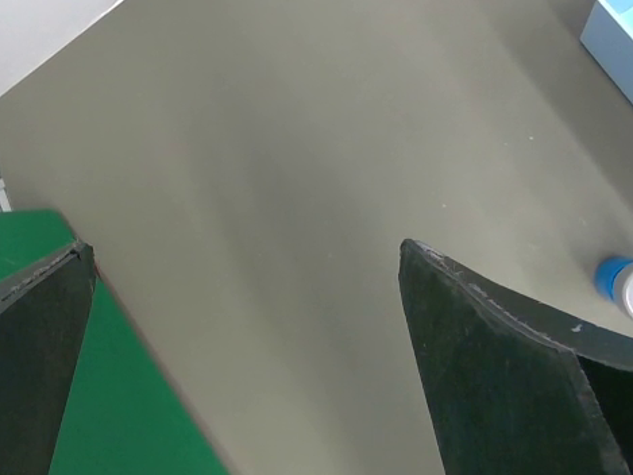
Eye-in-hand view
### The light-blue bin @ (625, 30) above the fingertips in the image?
yes

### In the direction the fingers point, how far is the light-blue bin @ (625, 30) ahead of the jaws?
13.7 cm

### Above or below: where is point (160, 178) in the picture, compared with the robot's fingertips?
above

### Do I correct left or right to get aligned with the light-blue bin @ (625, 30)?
right

